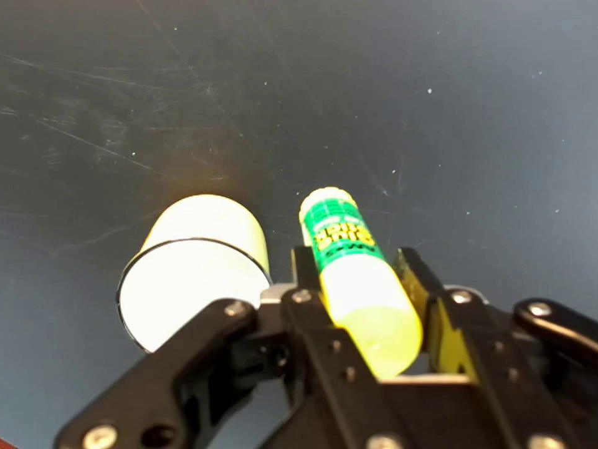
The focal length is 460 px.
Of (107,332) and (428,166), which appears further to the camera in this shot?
(107,332)

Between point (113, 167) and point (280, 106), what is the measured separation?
0.12m

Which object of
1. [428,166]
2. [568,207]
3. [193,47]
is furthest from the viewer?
[568,207]

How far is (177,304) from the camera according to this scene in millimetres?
264

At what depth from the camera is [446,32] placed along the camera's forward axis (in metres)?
0.30

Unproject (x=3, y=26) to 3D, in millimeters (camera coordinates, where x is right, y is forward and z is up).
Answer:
(-183, 274, 122)

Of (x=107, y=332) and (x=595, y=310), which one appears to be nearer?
(x=107, y=332)

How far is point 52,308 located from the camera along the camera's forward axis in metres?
0.36

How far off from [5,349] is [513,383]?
416mm

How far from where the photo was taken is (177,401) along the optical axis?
0.09 m

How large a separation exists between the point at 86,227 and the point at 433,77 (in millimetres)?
270

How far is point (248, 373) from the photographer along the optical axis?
11.9 cm

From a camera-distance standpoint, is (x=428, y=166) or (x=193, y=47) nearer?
(x=193, y=47)

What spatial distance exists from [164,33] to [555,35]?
0.832 ft

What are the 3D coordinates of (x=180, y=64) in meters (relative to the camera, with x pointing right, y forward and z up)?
(-0.077, 0.294, 0.104)

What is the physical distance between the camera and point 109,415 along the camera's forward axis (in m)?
0.08

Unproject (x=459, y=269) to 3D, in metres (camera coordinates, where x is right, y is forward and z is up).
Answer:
(0.130, 0.379, -0.037)

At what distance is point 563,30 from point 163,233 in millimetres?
288

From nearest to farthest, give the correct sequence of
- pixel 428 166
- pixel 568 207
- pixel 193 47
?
pixel 193 47
pixel 428 166
pixel 568 207

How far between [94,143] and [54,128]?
27 millimetres

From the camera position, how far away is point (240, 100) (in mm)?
307

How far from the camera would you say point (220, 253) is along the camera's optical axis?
255 millimetres

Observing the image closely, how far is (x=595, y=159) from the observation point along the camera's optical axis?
13.72 inches
